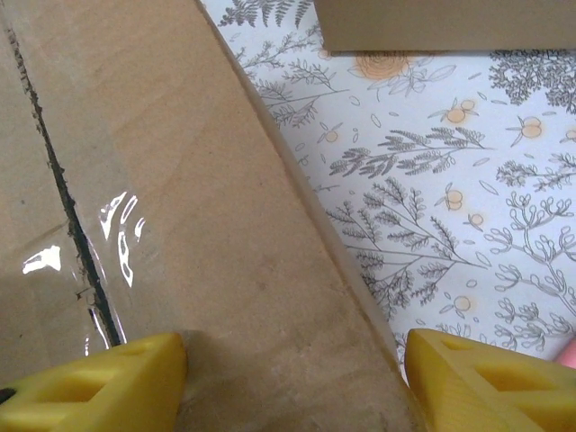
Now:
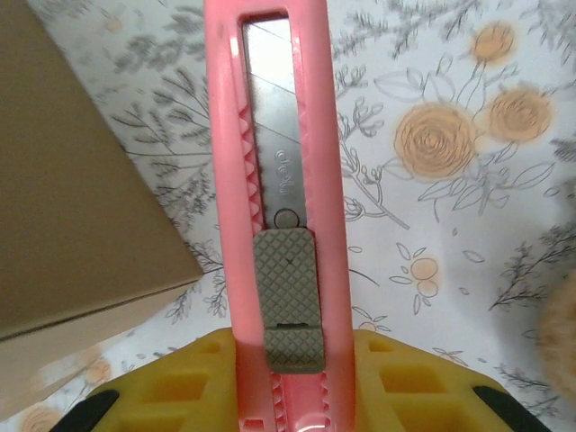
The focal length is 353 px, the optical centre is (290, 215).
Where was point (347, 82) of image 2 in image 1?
[553, 211]
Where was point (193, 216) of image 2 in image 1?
[395, 308]
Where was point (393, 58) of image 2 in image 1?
out of view
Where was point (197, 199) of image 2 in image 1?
[400, 293]
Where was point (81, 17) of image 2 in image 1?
[302, 127]
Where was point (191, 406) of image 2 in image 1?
on the gripper
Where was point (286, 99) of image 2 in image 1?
out of view
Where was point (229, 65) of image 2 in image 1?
out of view
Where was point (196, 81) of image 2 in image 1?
[405, 191]
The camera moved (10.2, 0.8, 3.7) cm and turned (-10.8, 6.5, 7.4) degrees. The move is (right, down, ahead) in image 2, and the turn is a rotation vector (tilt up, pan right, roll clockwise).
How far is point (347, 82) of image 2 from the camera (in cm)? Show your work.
Match in image 1: (553, 211)
Lens distortion: small
Without the rotation = (553, 211) rotated by (10.8, -6.5, -7.4) degrees = (495, 116)
Shift in x = 495 - 347 = 148 px
Pixels from centre = 495 - 290 = 205 px
Depth = (focal length * move right - pixels from centre * move ahead) / shift = (353 * 10.2 - 205 * 3.7) / 148 = (3600.6 - 758.5) / 148 = 2842.1 / 148 = 19.2 cm
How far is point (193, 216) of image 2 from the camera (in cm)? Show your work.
Match in image 1: (395, 308)
Lens distortion: small
Without the rotation = (395, 308) rotated by (10.8, -6.5, -7.4) degrees = (357, 227)
Shift in x = 357 - 193 = 164 px
Pixels from centre = 357 - 290 = 67 px
Depth = (focal length * move right - pixels from centre * move ahead) / shift = (353 * 10.2 - 67 * 3.7) / 164 = (3600.6 - 247.9) / 164 = 3352.7 / 164 = 20.4 cm
